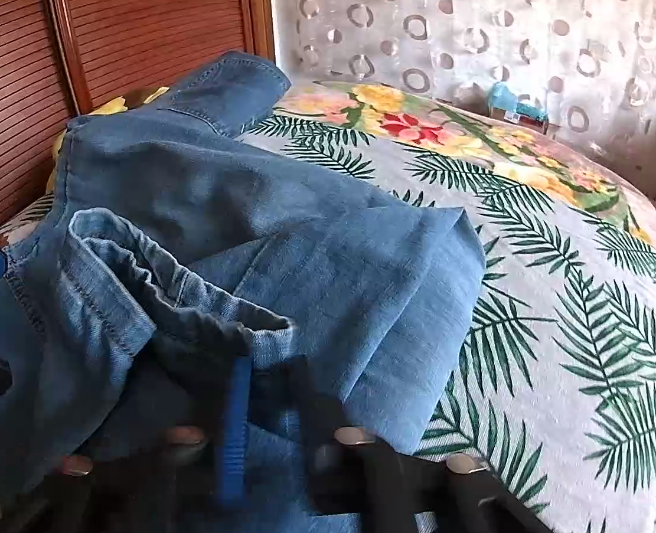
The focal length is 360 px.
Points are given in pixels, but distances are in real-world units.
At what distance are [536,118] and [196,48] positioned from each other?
1.544 m

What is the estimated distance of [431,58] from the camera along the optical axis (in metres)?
1.658

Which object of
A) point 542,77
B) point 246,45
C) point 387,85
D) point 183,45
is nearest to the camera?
point 183,45

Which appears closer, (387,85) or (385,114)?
(385,114)

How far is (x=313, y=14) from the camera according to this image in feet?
5.687

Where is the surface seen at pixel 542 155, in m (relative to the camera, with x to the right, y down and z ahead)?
(0.765, -0.382, 1.088)

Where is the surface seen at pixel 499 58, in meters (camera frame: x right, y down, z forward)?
(0.913, -1.032, 1.494)

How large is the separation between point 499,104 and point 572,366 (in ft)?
5.682

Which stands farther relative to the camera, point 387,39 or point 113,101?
point 387,39

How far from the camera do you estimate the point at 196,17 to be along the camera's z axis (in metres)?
0.823

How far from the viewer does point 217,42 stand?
937 mm

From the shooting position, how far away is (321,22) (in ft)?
5.752

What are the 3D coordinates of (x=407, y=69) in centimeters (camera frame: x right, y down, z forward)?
(46.6, -105.3, 175.5)

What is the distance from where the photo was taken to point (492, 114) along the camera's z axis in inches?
61.91

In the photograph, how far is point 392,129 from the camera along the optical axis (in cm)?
109.8

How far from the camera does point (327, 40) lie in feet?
5.971

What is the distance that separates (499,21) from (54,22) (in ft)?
5.948

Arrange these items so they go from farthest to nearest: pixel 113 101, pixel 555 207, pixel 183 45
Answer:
pixel 183 45 → pixel 113 101 → pixel 555 207

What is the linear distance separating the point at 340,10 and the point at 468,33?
27.22 inches

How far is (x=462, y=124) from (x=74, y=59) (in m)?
1.184

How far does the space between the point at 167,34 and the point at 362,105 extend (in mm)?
703

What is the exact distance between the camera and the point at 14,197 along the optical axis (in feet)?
1.792

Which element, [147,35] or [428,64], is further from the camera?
[428,64]
